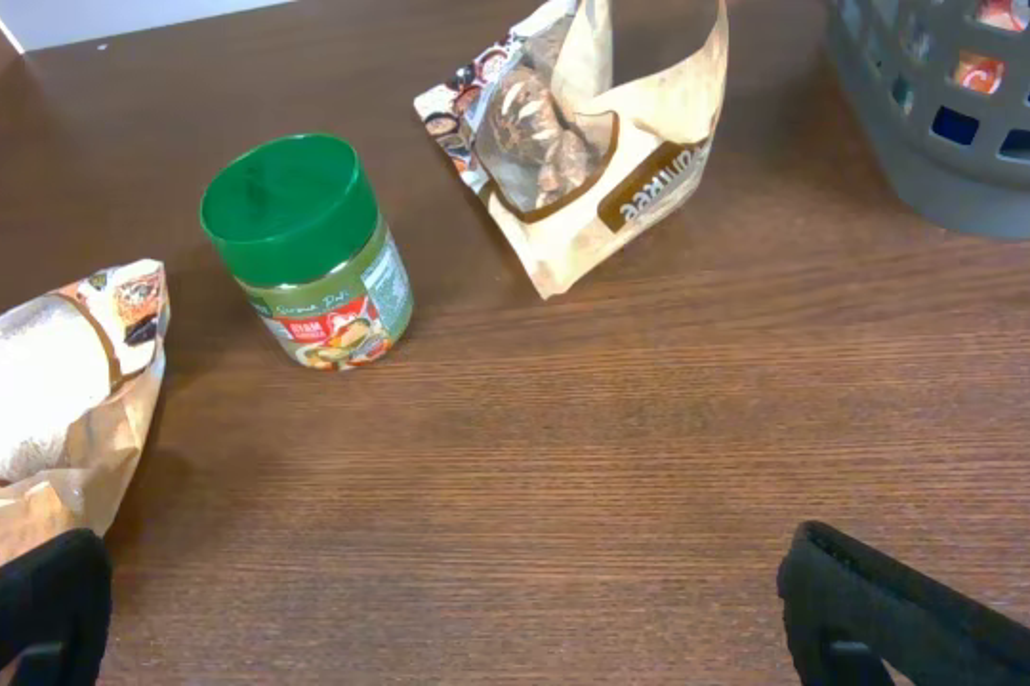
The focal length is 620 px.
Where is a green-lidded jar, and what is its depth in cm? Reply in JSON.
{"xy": [290, 218], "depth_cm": 23.0}
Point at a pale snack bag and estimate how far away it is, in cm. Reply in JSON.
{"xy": [578, 153], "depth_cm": 29.5}
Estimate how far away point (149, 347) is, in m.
0.283
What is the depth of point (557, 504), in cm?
22.7
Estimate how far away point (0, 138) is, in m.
0.515
